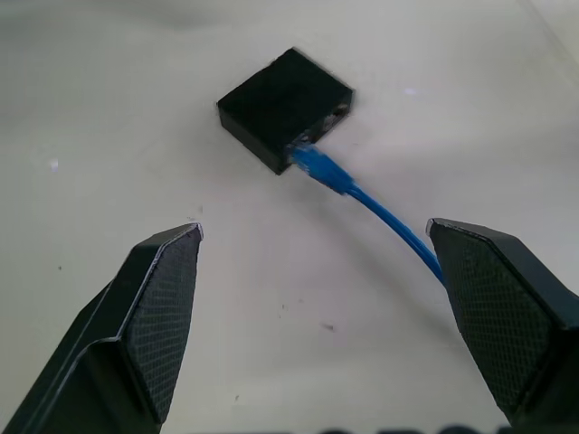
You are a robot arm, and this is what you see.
width of the small matte black box (centimetres): 5.6
the small matte black box distance from viewpoint (centimetres): 17.7
